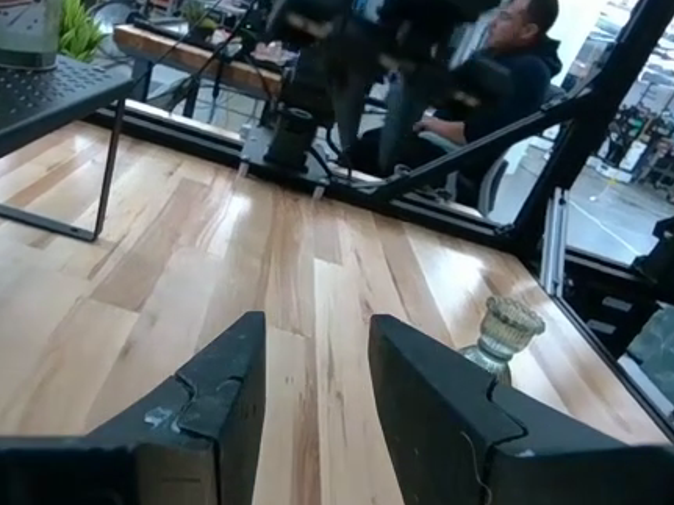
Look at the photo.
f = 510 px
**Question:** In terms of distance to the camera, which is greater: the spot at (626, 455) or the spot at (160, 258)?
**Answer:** Looks like the spot at (160, 258).

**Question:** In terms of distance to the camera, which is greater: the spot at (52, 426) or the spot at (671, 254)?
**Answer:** Looks like the spot at (671, 254).

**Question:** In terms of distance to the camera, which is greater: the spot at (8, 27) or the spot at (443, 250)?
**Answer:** Looks like the spot at (443, 250).

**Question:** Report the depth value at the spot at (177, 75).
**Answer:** The depth is 203.1 centimetres.

